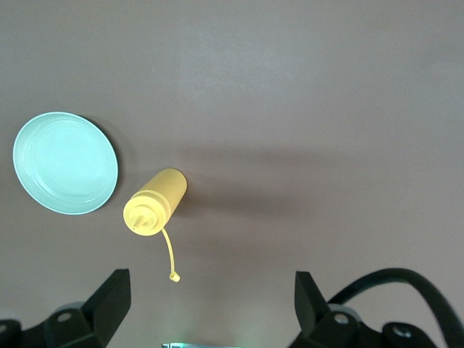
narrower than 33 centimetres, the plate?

yes

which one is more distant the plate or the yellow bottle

plate

